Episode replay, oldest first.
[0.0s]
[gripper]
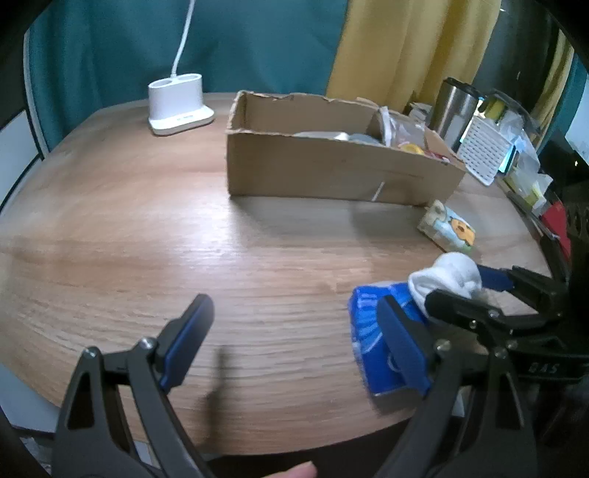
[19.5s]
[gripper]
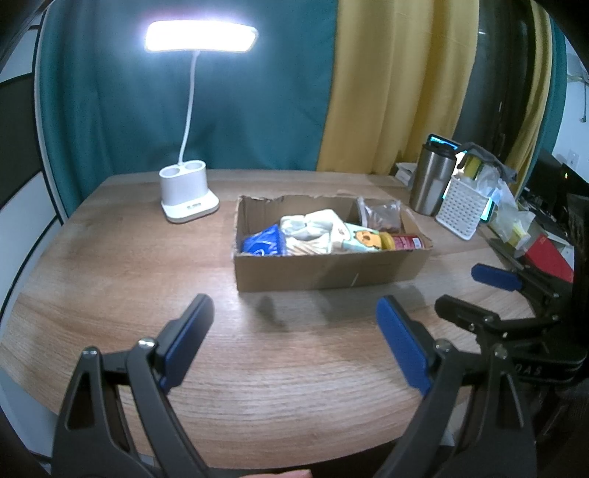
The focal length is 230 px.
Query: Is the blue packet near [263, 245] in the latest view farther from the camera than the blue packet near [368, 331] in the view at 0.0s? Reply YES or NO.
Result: YES.
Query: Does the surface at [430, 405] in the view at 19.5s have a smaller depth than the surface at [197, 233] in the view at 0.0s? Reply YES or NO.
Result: YES.
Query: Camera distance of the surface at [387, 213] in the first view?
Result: 0.217 m.
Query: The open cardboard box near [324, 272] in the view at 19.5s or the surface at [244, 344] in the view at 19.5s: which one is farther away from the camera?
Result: The open cardboard box near [324, 272] in the view at 19.5s.
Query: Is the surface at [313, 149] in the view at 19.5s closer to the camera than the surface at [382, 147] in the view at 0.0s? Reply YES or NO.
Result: NO.
